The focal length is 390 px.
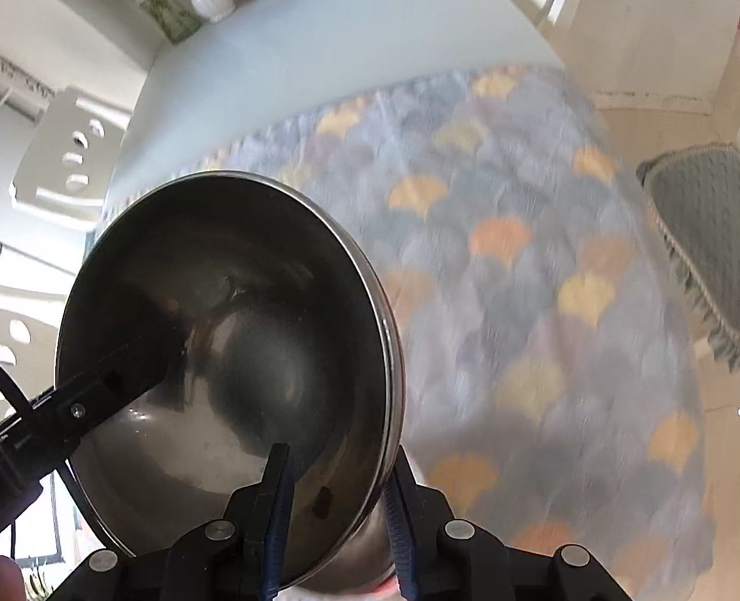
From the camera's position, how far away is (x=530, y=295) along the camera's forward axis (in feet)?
1.008

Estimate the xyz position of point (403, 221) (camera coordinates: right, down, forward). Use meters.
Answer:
(0.033, -0.076, 0.365)

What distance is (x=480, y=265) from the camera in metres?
0.329

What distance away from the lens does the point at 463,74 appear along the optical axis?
0.403 metres

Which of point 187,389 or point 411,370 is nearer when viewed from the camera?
point 187,389

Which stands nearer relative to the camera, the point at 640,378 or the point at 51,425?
the point at 51,425

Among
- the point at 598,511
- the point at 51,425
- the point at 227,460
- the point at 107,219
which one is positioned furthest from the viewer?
the point at 107,219

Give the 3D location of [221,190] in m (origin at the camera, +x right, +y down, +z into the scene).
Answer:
(-0.043, -0.034, 0.106)

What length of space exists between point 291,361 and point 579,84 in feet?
1.545

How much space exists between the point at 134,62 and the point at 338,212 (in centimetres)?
80.1

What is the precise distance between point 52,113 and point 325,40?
0.619 meters

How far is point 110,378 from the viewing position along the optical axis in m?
0.101

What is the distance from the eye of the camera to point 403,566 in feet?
0.226

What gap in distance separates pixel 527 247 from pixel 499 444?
6.62 inches

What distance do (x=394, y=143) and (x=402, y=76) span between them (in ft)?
0.432

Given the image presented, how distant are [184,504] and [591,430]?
11.19 inches

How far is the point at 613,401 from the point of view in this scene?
0.258 meters

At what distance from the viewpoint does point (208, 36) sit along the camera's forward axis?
69.0 cm

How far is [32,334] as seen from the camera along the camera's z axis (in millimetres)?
552

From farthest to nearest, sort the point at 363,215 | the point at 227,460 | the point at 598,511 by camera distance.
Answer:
1. the point at 363,215
2. the point at 598,511
3. the point at 227,460

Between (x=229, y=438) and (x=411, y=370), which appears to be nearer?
(x=229, y=438)

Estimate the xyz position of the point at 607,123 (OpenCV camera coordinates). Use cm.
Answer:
(26.7, -20.6, 33.9)

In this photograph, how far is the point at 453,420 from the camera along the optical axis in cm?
29.3
